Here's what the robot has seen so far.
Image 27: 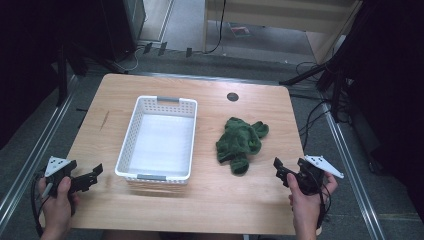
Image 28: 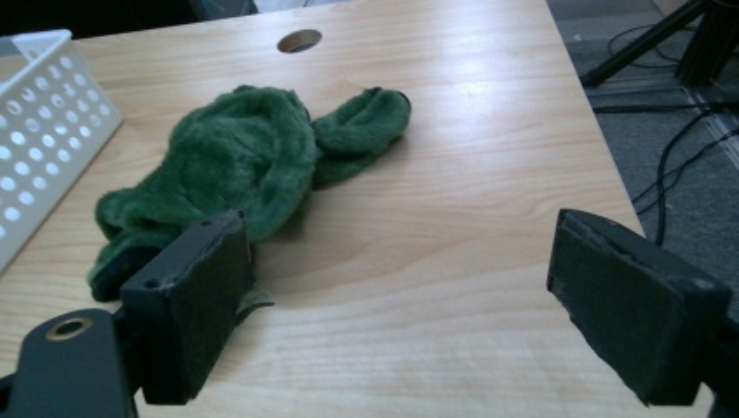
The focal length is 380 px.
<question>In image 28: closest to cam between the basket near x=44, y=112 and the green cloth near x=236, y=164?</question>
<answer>the green cloth</answer>
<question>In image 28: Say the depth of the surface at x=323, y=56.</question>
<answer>~37.2 cm</answer>
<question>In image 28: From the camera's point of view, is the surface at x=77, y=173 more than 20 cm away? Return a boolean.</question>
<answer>true</answer>
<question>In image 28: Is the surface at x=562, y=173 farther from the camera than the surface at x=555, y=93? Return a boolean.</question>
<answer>false</answer>
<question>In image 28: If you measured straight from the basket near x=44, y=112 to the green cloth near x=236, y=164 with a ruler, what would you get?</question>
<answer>~19.0 cm</answer>
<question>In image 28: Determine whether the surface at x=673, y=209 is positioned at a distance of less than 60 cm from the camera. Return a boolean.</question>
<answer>false</answer>
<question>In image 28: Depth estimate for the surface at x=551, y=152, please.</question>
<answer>~24.5 cm</answer>
